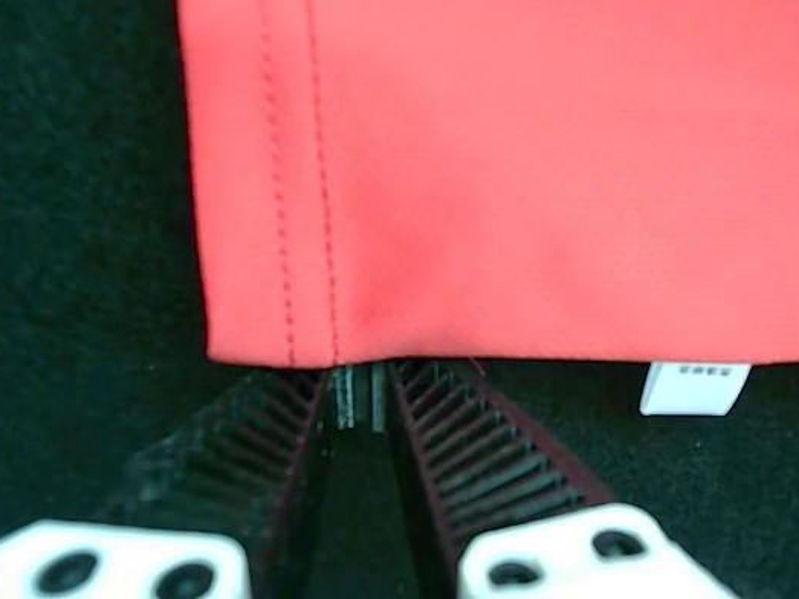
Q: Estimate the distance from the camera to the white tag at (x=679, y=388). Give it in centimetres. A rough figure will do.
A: ~11 cm.
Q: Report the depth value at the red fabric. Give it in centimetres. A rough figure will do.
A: ~10 cm.
